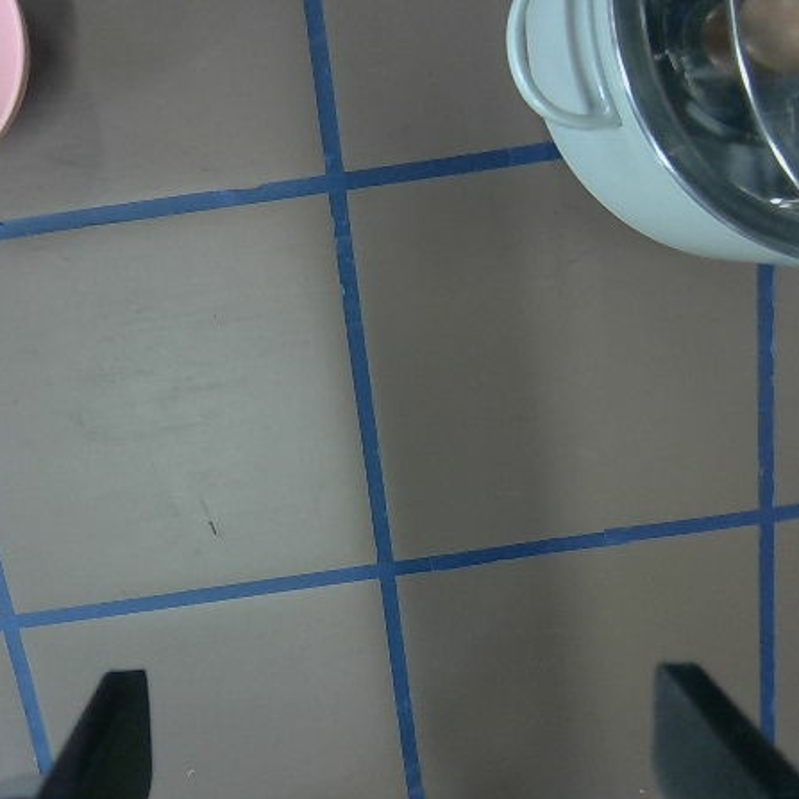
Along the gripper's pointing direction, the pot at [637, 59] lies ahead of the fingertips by 18.2cm.
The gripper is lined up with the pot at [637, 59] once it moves 10.8cm to the right and 16.9cm up.
